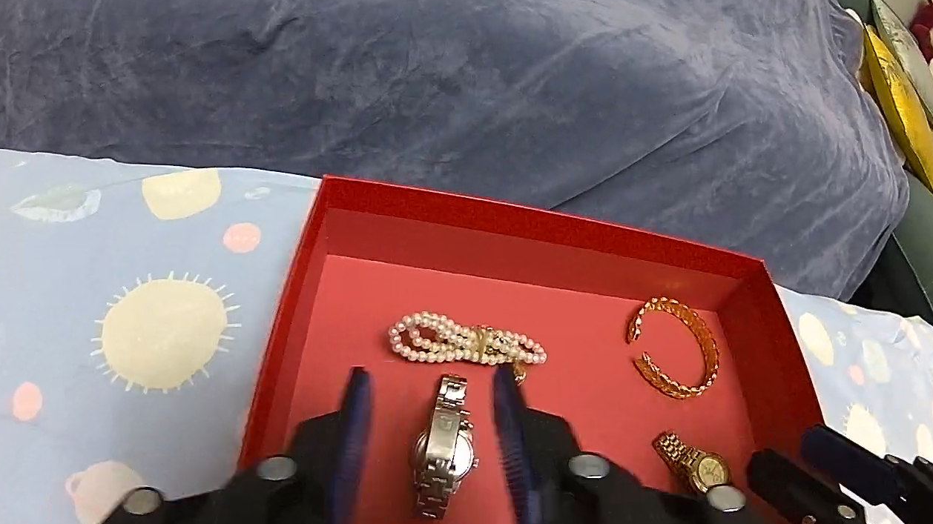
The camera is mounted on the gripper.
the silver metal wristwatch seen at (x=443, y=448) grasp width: 2.3 cm.
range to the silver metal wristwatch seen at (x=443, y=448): 16.0 cm.
